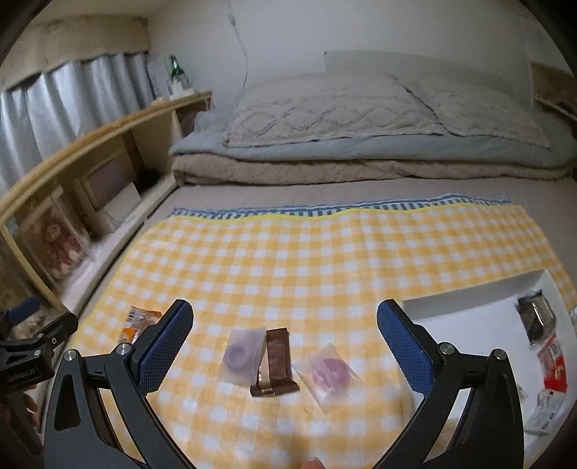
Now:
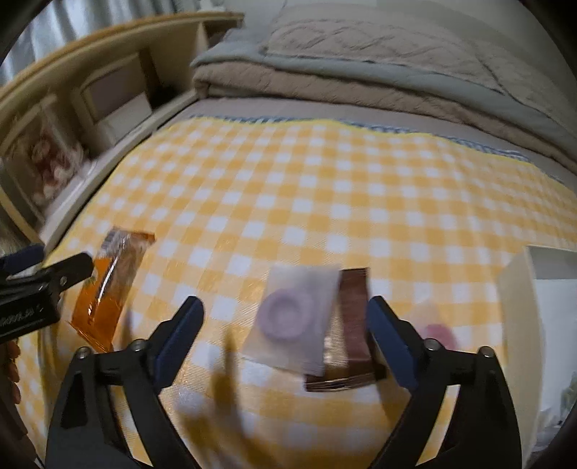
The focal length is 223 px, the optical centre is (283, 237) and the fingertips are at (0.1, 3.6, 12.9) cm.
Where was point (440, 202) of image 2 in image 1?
[350, 273]
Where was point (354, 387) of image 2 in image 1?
[279, 394]
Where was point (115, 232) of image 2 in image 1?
[135, 311]
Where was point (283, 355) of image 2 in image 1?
[238, 377]
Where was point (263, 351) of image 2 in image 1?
[227, 375]
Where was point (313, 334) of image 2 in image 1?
[252, 365]
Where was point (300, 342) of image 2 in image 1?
[246, 369]
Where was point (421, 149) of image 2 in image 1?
[344, 227]
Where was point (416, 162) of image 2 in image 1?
[337, 241]
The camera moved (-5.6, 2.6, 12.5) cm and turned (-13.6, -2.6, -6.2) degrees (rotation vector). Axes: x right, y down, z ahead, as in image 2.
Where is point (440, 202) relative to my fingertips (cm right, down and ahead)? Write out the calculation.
In image 1: (350, 273)
Lens distortion: too large to triangulate
Depth by eye ≈ 19.1 cm
Right of the camera ≈ 16.6 cm
Down from the camera ≈ -3.7 cm
From the fingertips = (right, down, depth) - fingertips = (16.6, -3.7, 19.1) - (0.1, 3.6, 12.9) = (16.5, -7.3, 6.2) cm
Would the fingertips close on that exact spot? no
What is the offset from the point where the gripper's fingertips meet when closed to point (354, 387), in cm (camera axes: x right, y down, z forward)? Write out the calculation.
In image 1: (279, 394)
Lens distortion: too large to triangulate
Depth by eye ≈ 11.2 cm
Right of the camera ≈ 4.4 cm
Down from the camera ≈ 9.5 cm
From the fingertips = (right, down, depth) - fingertips = (4.4, 9.5, 11.2) - (0.1, 3.6, 12.9) = (4.3, 5.9, -1.7) cm
Would the fingertips close on that exact spot? no
